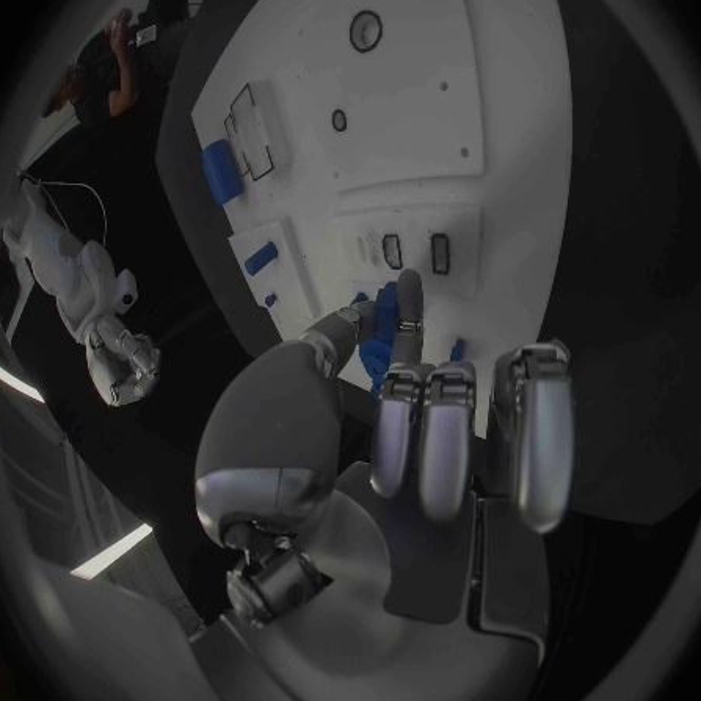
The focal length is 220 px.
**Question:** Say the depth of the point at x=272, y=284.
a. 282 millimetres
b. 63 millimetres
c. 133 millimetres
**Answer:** a. 282 millimetres

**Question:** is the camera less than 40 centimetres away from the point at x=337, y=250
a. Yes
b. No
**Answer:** a. Yes

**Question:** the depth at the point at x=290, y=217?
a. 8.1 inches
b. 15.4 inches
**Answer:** a. 8.1 inches

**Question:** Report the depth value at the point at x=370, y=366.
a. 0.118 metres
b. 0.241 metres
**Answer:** b. 0.241 metres

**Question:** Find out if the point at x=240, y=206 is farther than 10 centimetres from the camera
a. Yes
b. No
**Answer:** a. Yes

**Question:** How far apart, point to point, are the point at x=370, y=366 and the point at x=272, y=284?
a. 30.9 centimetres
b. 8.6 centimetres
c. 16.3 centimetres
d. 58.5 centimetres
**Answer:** c. 16.3 centimetres

